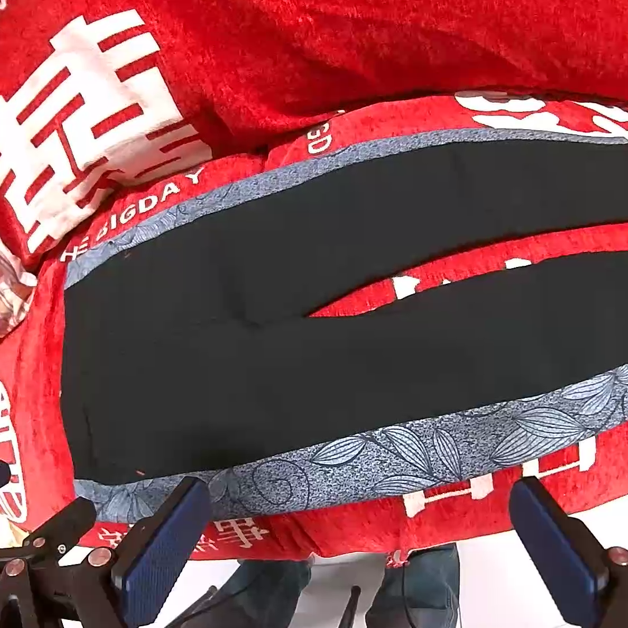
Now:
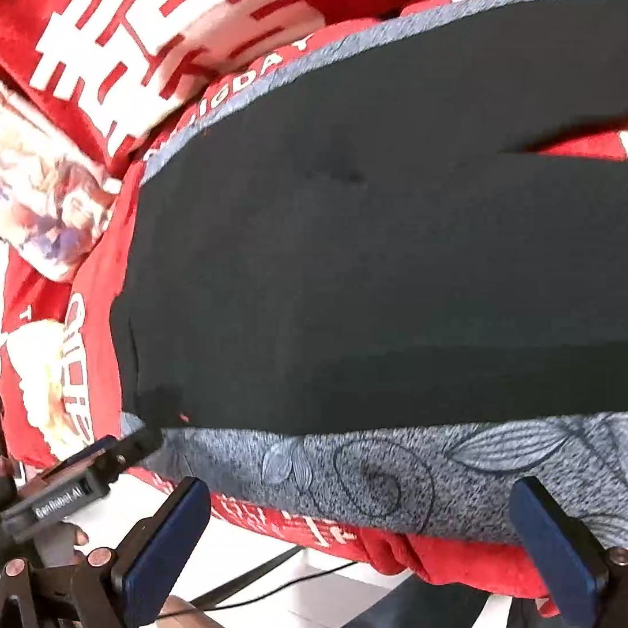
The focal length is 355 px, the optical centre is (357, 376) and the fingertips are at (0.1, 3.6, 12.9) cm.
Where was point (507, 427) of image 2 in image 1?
[336, 441]
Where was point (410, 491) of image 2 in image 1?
[296, 485]
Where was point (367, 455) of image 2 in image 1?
[270, 469]
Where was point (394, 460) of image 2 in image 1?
[284, 469]
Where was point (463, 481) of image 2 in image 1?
[321, 473]
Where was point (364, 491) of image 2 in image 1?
[271, 491]
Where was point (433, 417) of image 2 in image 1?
[299, 443]
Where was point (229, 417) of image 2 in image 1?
[177, 466]
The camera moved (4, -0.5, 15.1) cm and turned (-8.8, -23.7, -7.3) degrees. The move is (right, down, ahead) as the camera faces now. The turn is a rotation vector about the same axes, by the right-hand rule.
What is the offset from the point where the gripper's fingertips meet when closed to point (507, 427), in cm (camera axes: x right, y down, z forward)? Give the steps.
Same point in image 1: (336, 441)
Lens distortion: small
Corrected for the turn = (336, 441) rotated by (8.8, 23.7, 7.3) degrees = (482, 394)
Shift in y = 394 − 427 = -33 px
Pixels from centre = 394 − 376 = 18 px
Depth = (focal length × move down − pixels from centre × move ahead) ÷ shift = (355 × (-0.5) − 18 × 15.1) ÷ (-33) = (-177.5 − 271.8) ÷ (-33) = -449.3 ÷ (-33) = 13.6 cm
Right of the camera ≈ 6.2 cm
Down from the camera ≈ 2.1 cm
Offset = (right, down, depth) − fingertips = (6.2, 2.1, 13.6) − (0.1, 3.6, 12.9) = (6.1, -1.5, 0.7) cm
Between the fingers? no
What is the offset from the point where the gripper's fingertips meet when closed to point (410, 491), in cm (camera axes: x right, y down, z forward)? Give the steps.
Same point in image 1: (296, 485)
Lens distortion: small
Corrected for the turn = (296, 485) rotated by (8.8, 23.7, 7.3) degrees = (435, 429)
Shift in y = 429 − 491 = -62 px
Pixels from centre = 429 − 376 = 53 px
Depth = (focal length × move down − pixels from centre × move ahead) ÷ shift = (355 × (-0.5) − 53 × 15.1) ÷ (-62) = (-177.5 − 800.3) ÷ (-62) = -977.8 ÷ (-62) = 15.8 cm
Right of the camera ≈ 2.5 cm
Down from the camera ≈ 5.4 cm
Offset = (right, down, depth) − fingertips = (2.5, 5.4, 15.8) − (0.1, 3.6, 12.9) = (2.4, 1.8, 2.9) cm
Between the fingers? no
